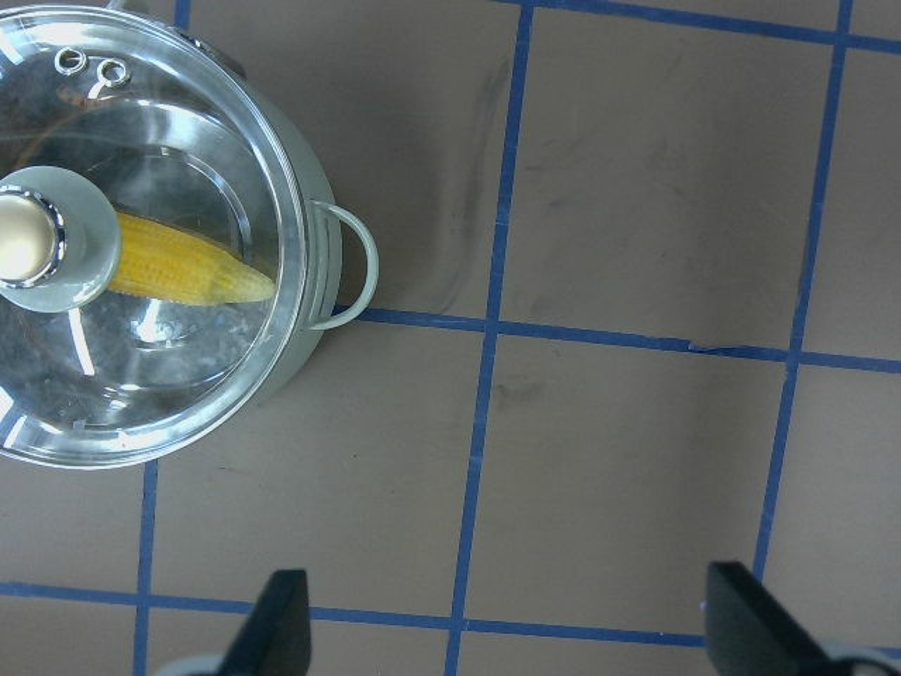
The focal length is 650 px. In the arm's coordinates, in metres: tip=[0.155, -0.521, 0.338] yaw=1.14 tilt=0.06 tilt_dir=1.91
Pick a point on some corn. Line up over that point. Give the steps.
Corn: pixel (199, 268)
Spot straight below the gripper: (454, 391)
Error right in the picture ≈ -0.156 m
Error up in the picture ≈ 0.090 m
Picture right, in the arm's axes = (cos(yaw), sin(yaw)) = (cos(1.14), sin(1.14)) = (0.418, 0.909)
Picture up, in the arm's axes = (-sin(yaw), cos(yaw)) = (-0.909, 0.418)
Move = error right · picture right + error up · picture up = -0.156 · (0.418, 0.909) + 0.090 · (-0.909, 0.418) = (-0.147, -0.104) m
Target = tip + move = (0.155, -0.521) + (-0.147, -0.104) = (0.008, -0.625) m
Length of the move = √((-0.147)² + (-0.104)²) = 0.180 m
Lined up already (within 0.02 m)? 0.180 ≥ 0.02, so no
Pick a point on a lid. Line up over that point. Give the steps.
Lid: pixel (154, 366)
Spot straight below the gripper: (454, 391)
Error right in the picture ≈ -0.192 m
Error up in the picture ≈ 0.030 m
Picture right, in the arm's axes = (cos(yaw), sin(yaw)) = (cos(1.14), sin(1.14)) = (0.418, 0.909)
Picture up, in the arm's axes = (-sin(yaw), cos(yaw)) = (-0.909, 0.418)
Move = error right · picture right + error up · picture up = -0.192 · (0.418, 0.909) + 0.030 · (-0.909, 0.418) = (-0.108, -0.162) m
Target = tip + move = (0.155, -0.521) + (-0.108, -0.162) = (0.047, -0.683) m
Length of the move = √((-0.108)² + (-0.162)²) = 0.195 m
Lined up already (within 0.02 m)? 0.195 ≥ 0.02, so no
